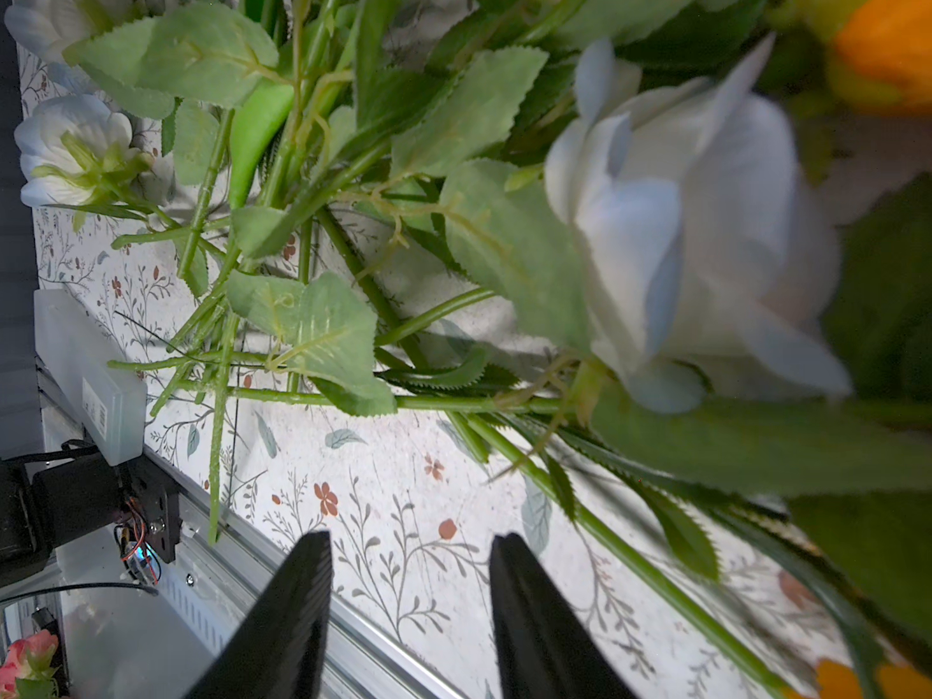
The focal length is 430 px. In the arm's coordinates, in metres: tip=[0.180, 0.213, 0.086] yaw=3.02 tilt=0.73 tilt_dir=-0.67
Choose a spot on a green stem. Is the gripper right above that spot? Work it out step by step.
Green stem: at (426, 320)
Spot straight below the gripper: (533, 452)
Gap right in the image: about -0.044 m
Gap up in the image: about 0.039 m
Image right, in the arm's axes = (cos(yaw), sin(yaw)) = (cos(3.02), sin(3.02)) = (-0.993, 0.121)
Image up, in the arm's axes = (-sin(yaw), cos(yaw)) = (-0.121, -0.993)
Move = gap right * image right + gap up * image up = -0.044 * (-0.993, 0.121) + 0.039 * (-0.121, -0.993) = (0.039, -0.044) m
Goal = tip + move = (0.180, 0.213) + (0.039, -0.044) = (0.219, 0.169) m
Length of the move = sqrt(0.039^2 + (-0.044)^2) = 0.059 m
Lined up (within 0.02 m)? 0.059 >= 0.02, so no
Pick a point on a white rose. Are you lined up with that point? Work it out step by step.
White rose: at (710, 248)
Spot straight below the gripper: (533, 452)
Gap right in the image: about 0.049 m
Gap up in the image: about 0.062 m
Image right, in the arm's axes = (cos(yaw), sin(yaw)) = (cos(3.02), sin(3.02)) = (-0.993, 0.121)
Image up, in the arm's axes = (-sin(yaw), cos(yaw)) = (-0.121, -0.993)
Move = gap right * image right + gap up * image up = 0.049 * (-0.993, 0.121) + 0.062 * (-0.121, -0.993) = (-0.056, -0.056) m
Goal = tip + move = (0.180, 0.213) + (-0.056, -0.056) = (0.124, 0.157) m
Length of the move = sqrt((-0.056)^2 + (-0.056)^2) = 0.079 m
Lined up (within 0.02 m)? 0.079 >= 0.02, so no
